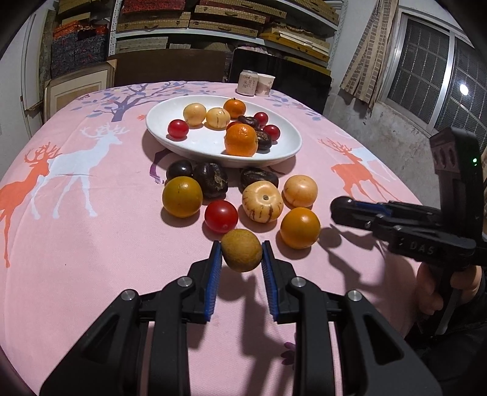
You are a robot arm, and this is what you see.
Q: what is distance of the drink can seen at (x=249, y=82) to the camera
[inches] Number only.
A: 21.4
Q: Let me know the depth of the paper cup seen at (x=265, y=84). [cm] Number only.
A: 57.5
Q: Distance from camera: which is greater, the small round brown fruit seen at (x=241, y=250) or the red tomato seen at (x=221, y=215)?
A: red tomato
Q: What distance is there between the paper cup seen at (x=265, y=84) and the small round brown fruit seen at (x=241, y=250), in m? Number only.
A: 0.652
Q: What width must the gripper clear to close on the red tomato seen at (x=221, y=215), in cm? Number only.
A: 2.9
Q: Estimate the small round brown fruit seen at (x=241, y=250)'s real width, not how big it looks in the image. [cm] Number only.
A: 2.4
